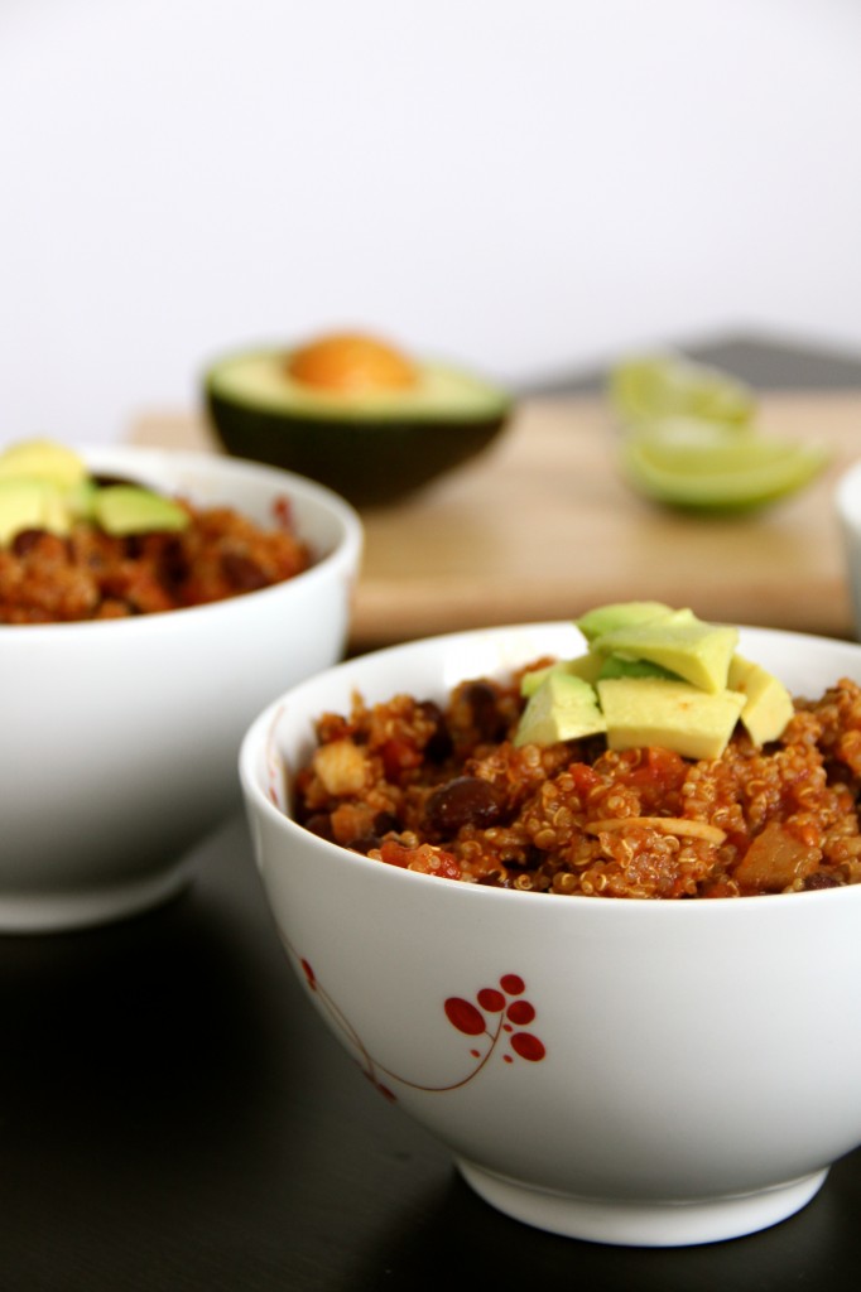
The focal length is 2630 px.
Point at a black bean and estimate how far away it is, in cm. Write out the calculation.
Location: (465, 805)
Edge pixels: (426, 814), (504, 796)
Span in pixels = sqrt((504 - 426)**2 + (814 - 796)**2) = 80 px
Physical span ~ 1.4 cm
Depth = focal length * physical span / span in pixels = 2630 * 1.4 / 80 = 46.0 cm
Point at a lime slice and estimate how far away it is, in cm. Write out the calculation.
Location: (716, 466)
Edge pixels: (621, 461), (819, 471)
Span in pixels = sqrt((819 - 621)**2 + (471 - 461)**2) = 198 px
Physical span ~ 6.0 cm
Depth = focal length * physical span / span in pixels = 2630 * 6.0 / 198 = 79.7 cm
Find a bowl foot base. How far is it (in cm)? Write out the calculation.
Location: (641, 1214)
Edge pixels: (466, 1180), (804, 1205)
Span in pixels = sqrt((804 - 466)**2 + (1205 - 1180)**2) = 339 px
Physical span ~ 5.8 cm
Depth = focal length * physical span / span in pixels = 2630 * 5.8 / 339 = 45.0 cm
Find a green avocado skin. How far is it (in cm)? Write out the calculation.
Location: (354, 446)
Edge pixels: (216, 435), (480, 451)
Span in pixels = sqrt((480 - 216)**2 + (451 - 435)**2) = 264 px
Physical span ~ 7.8 cm
Depth = focal length * physical span / span in pixels = 2630 * 7.8 / 264 = 77.7 cm
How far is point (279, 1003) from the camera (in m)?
0.512
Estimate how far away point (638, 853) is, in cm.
44.4
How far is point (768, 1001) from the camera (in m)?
0.420
